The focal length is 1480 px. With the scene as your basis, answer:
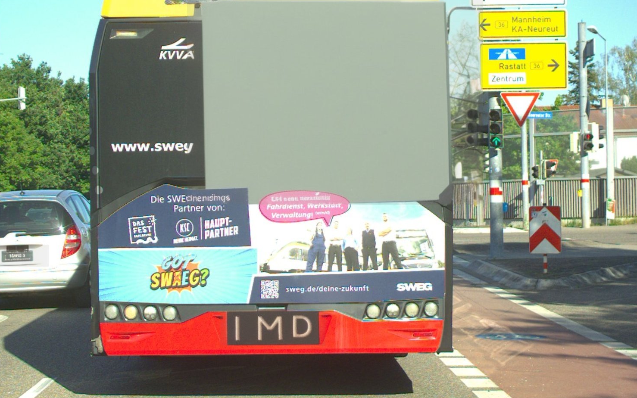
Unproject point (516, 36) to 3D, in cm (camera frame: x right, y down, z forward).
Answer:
(409, -333, 3064)

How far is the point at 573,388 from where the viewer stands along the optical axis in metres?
11.6

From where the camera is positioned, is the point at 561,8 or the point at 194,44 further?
the point at 561,8

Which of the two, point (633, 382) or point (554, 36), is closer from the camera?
point (633, 382)

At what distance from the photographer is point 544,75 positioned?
1207 inches

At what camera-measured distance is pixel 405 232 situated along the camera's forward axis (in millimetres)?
10094

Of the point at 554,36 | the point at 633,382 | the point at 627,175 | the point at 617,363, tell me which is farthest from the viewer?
the point at 627,175

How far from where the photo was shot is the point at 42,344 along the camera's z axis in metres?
15.0

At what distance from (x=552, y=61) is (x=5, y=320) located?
52.1ft

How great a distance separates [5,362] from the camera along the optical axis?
13.5 m

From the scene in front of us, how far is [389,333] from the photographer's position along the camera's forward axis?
10124mm

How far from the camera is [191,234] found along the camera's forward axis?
1007cm

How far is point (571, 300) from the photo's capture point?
20.4 metres

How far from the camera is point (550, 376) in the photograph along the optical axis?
486 inches

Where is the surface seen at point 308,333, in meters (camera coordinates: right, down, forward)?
(-0.07, 0.92, 10.15)

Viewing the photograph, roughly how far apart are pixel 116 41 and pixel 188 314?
192 centimetres

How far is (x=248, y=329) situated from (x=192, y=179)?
1087mm

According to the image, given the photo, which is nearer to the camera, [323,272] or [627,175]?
[323,272]

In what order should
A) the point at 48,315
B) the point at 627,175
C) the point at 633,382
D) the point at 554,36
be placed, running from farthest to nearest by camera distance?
the point at 627,175, the point at 554,36, the point at 48,315, the point at 633,382

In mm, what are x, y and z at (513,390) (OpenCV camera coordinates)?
(1516, 1477, 11489)

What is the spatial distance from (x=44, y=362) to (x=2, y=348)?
155 cm

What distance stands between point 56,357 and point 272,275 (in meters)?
4.40

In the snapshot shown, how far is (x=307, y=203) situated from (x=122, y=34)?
1754 mm
